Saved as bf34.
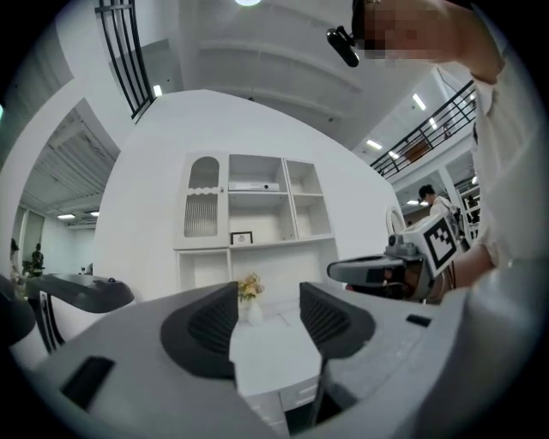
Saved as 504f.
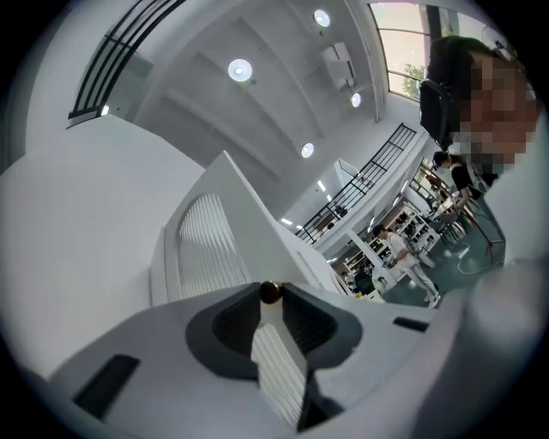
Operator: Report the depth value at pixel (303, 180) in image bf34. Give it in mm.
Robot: 1189 mm.
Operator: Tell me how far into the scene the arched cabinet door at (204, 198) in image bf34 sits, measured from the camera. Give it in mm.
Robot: 689 mm.
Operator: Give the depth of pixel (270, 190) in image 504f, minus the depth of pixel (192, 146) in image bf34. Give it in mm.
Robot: 4954 mm.
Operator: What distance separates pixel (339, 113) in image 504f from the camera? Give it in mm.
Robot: 4004 mm.
